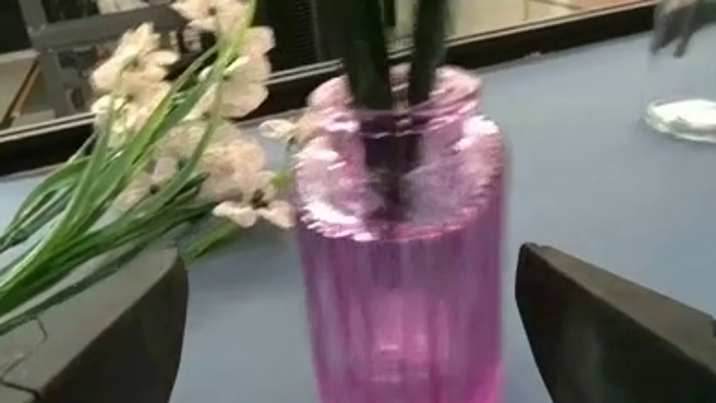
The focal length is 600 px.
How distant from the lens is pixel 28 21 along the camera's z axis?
2.408 metres

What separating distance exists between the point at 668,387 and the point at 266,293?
5.65 inches

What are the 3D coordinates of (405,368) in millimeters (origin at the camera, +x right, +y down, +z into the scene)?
(8, 30, 111)

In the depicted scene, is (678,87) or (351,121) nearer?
(351,121)

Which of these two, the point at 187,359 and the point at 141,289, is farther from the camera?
the point at 187,359

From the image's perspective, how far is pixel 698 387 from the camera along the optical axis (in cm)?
7.0

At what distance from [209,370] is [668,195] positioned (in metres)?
0.180

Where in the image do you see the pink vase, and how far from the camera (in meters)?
[403,296], 0.104 meters

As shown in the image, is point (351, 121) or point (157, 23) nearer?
point (351, 121)

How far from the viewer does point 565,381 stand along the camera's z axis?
3.77 inches

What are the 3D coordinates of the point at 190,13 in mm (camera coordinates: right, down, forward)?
(-73, -81, 249)

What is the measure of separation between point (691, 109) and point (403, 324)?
23.1cm

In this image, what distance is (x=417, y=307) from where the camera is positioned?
0.346ft

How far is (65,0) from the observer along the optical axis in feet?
8.058

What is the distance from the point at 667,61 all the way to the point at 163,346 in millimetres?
267

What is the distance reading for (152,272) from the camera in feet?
0.295

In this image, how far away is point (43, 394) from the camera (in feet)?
0.189

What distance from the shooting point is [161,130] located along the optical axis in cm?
23.0
